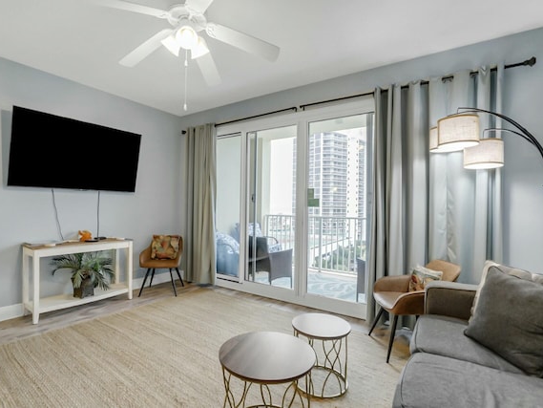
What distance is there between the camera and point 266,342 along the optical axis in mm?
1628

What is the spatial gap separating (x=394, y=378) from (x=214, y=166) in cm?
329

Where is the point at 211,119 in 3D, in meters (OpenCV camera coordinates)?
(-0.92, -1.28, 4.48)

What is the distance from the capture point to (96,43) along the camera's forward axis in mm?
2579

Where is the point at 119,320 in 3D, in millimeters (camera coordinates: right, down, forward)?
(-1547, 1186, 2970)

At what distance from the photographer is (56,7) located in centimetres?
210

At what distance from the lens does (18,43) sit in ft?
8.52

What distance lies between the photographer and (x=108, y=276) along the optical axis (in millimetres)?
3825

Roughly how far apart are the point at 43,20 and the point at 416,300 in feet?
11.7

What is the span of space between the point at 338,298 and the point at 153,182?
3055mm

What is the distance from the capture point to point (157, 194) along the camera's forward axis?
14.6 feet

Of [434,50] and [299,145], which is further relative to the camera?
[299,145]

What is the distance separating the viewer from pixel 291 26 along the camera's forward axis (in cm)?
236

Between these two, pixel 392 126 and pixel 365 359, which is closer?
pixel 365 359

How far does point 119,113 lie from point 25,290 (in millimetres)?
2373

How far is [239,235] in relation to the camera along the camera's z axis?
4217 millimetres

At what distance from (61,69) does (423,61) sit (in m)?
3.69

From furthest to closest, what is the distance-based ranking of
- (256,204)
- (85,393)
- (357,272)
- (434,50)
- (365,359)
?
(256,204) → (357,272) → (434,50) → (365,359) → (85,393)

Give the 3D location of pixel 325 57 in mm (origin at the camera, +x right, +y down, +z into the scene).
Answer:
(520, -1403, 2869)

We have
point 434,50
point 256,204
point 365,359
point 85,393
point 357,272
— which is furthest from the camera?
point 256,204

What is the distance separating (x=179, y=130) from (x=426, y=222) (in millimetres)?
3813

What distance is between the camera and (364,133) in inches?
127

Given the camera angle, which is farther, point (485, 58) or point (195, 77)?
point (195, 77)
